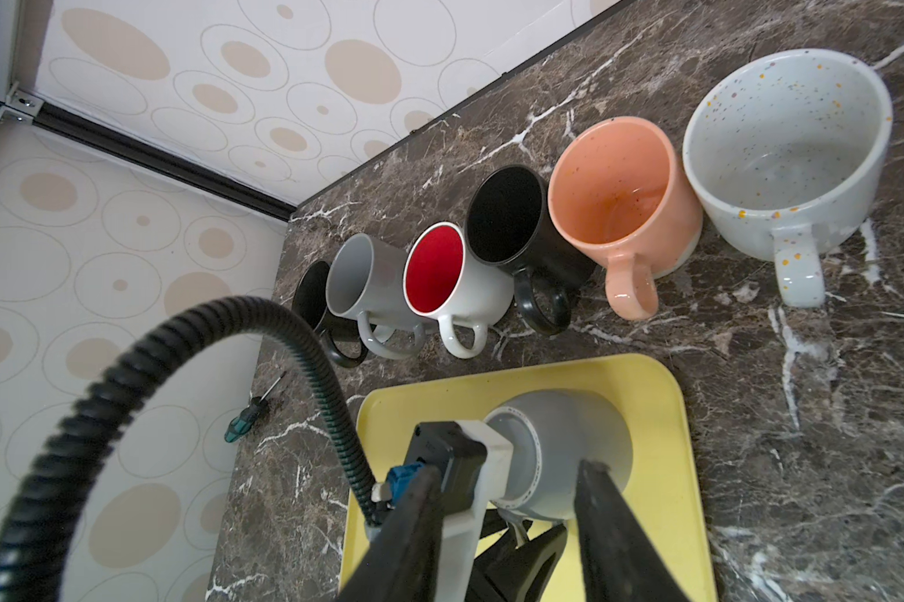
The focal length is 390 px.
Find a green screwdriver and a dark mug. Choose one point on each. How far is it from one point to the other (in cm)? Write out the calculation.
Green screwdriver: at (241, 423), depth ≈ 64.6 cm
Dark mug: at (512, 208), depth ≈ 35.5 cm
Difference in the image plane ≈ 53.8 cm
Depth difference = 64.6 - 35.5 = 29.1 cm
Distance = sqrt(difference in the image plane^2 + depth difference^2) = sqrt(53.8^2 + 29.1^2) = 61.2 cm
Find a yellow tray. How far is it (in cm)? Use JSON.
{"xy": [632, 379], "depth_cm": 29.8}
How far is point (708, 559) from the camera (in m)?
0.234
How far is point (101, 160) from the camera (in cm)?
66.2
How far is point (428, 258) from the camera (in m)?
0.399
